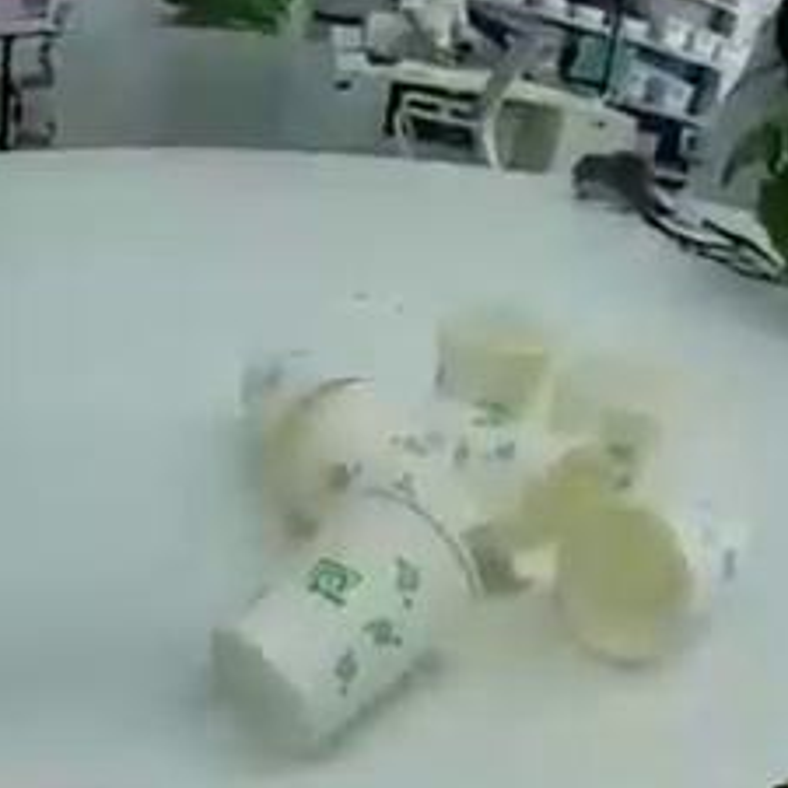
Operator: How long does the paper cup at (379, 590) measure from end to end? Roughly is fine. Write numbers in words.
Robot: One hundred millimetres
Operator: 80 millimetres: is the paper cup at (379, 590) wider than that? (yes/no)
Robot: No
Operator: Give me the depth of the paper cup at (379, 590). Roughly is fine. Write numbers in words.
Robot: Two hundred fifty-three millimetres
